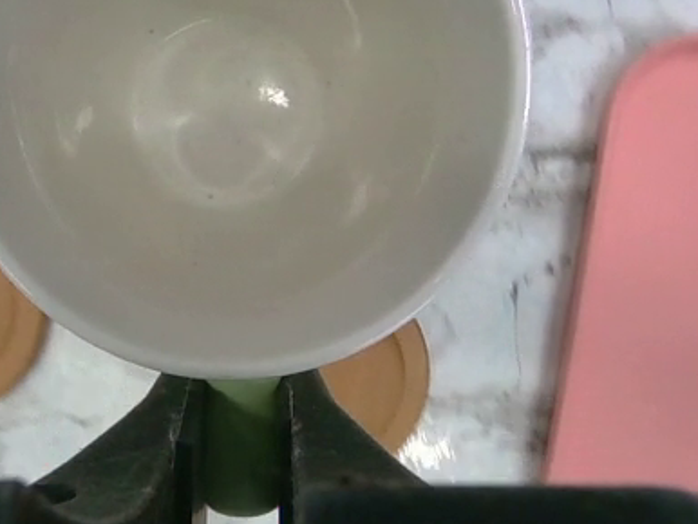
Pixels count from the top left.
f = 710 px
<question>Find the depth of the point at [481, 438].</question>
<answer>28.9 cm from the camera.</answer>
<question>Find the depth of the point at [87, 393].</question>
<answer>26.6 cm from the camera.</answer>
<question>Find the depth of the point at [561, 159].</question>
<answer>28.3 cm from the camera.</answer>
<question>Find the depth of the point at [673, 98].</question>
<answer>28.4 cm from the camera.</answer>
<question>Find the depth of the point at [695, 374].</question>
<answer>29.6 cm from the camera.</answer>
